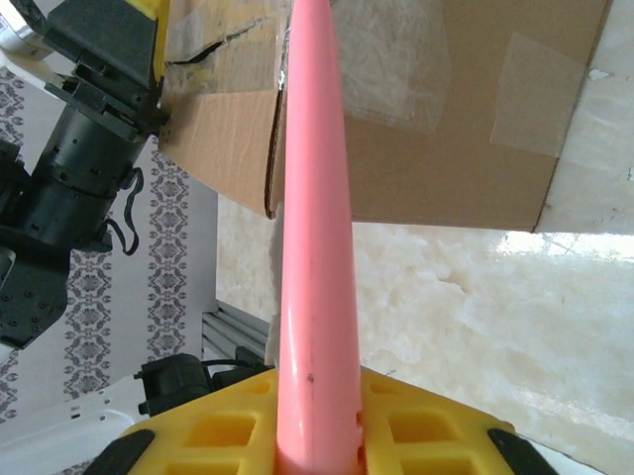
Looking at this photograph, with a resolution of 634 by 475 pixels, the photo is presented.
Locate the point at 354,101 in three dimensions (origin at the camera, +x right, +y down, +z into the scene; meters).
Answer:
(0.013, -0.050, 0.140)

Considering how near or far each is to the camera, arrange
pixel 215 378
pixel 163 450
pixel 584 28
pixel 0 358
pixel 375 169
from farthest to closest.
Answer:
pixel 215 378
pixel 0 358
pixel 584 28
pixel 375 169
pixel 163 450

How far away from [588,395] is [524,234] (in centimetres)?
8.8

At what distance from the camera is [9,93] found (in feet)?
2.046

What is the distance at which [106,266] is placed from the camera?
698mm

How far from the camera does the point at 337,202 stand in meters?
0.075

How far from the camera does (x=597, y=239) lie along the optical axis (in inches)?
7.49

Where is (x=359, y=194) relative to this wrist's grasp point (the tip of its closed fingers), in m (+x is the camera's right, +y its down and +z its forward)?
(0.016, -0.054, 0.062)

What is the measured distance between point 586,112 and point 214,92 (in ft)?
0.609

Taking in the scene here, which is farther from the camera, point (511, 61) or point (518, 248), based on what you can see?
point (518, 248)

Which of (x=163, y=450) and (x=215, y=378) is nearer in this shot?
(x=163, y=450)

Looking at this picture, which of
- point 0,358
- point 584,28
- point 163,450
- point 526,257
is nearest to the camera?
point 163,450

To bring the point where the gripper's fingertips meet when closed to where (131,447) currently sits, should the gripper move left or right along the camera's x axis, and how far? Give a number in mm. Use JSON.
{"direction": "left", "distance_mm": 30}

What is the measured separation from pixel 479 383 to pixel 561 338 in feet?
0.203

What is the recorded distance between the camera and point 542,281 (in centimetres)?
21.3

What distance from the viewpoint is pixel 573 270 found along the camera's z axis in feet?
0.655

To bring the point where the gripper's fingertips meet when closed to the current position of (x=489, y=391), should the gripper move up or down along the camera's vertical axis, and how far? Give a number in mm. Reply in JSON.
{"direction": "down", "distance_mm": 57}

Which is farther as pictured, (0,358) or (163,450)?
(0,358)

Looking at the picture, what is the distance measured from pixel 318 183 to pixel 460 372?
228mm

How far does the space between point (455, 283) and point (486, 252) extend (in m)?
0.032

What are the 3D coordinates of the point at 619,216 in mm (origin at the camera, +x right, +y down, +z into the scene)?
(143, -12, 182)

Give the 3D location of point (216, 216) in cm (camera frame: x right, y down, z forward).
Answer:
(-20.7, -5.2, 80.1)

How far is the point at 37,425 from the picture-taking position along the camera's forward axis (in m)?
0.374

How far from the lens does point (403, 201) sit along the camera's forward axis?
169mm

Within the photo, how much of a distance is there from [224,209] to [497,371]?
0.545 meters

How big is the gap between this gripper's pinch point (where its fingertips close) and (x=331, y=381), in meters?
0.033

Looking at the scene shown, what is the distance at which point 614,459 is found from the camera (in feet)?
0.600
